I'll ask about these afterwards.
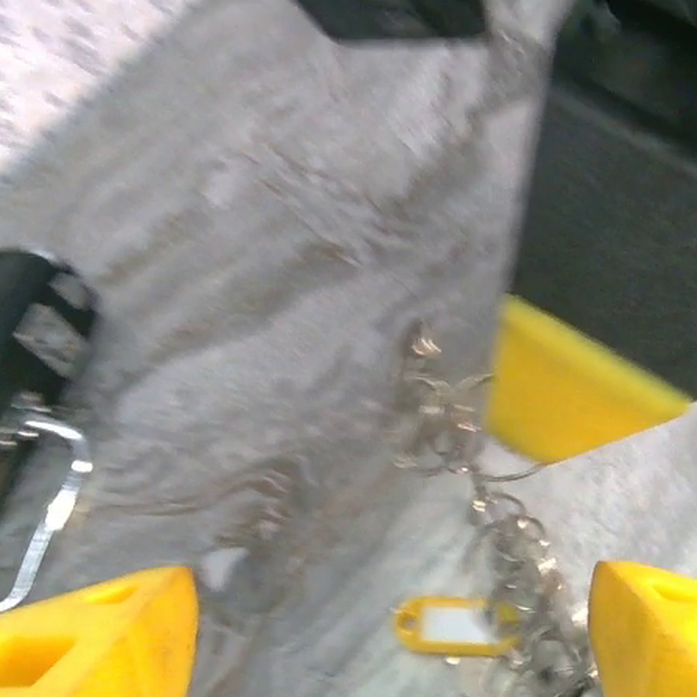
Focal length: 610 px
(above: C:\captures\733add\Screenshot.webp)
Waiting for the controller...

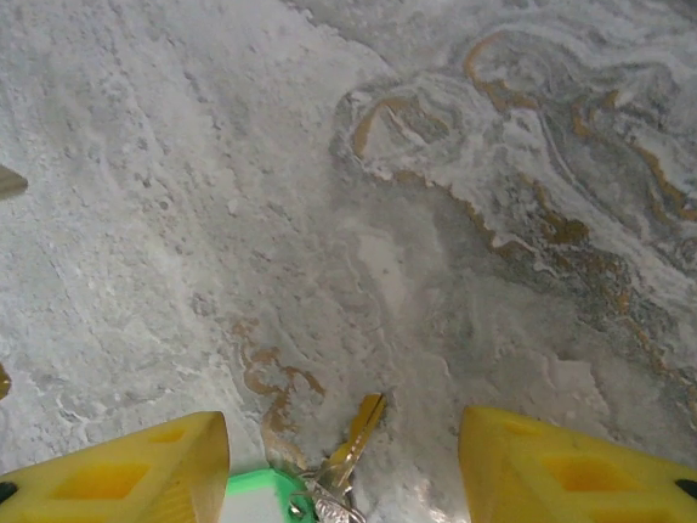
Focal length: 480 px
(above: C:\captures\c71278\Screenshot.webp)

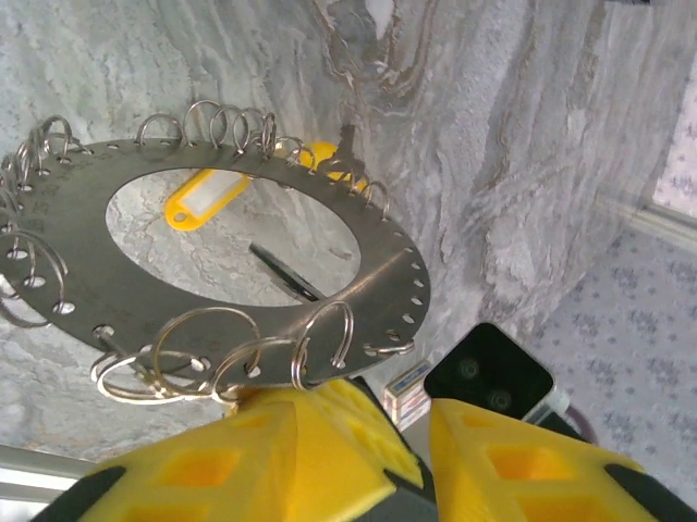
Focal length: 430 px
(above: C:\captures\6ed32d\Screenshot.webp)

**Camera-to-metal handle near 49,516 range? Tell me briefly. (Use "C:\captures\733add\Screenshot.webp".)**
About 0.314 m.

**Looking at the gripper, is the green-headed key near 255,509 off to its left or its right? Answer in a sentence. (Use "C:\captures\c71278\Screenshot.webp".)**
I'd say left.

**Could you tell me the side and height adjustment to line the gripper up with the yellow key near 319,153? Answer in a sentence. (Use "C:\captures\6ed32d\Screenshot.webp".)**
It needs 0.023 m left and 0.022 m up.

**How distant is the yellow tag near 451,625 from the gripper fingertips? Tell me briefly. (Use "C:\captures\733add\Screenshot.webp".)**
roughly 0.166 m

